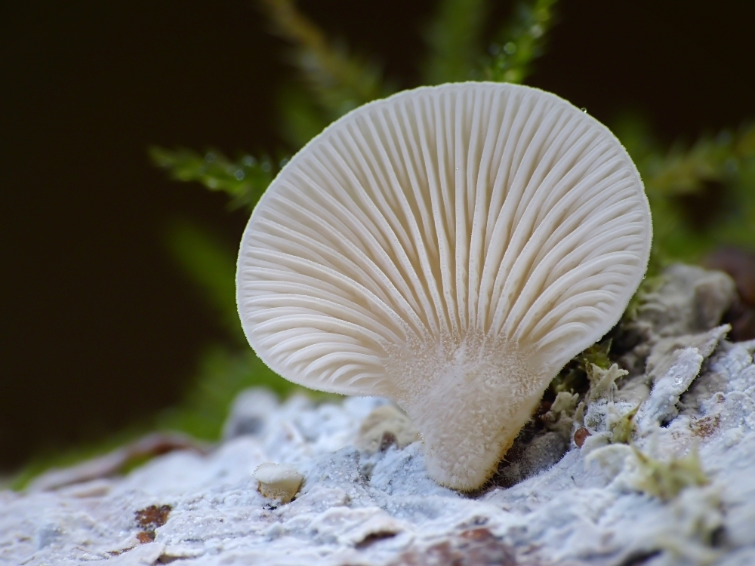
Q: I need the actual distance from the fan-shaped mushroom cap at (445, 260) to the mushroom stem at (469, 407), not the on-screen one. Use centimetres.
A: 0.7 cm
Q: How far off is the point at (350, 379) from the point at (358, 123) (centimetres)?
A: 1.3 cm
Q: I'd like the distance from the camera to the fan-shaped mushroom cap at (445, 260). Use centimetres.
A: 4.0 cm
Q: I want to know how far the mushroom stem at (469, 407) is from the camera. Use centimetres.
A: 3.9 cm
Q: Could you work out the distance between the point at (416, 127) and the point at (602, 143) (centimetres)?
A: 0.8 cm
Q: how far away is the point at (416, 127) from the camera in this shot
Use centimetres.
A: 4.0 cm
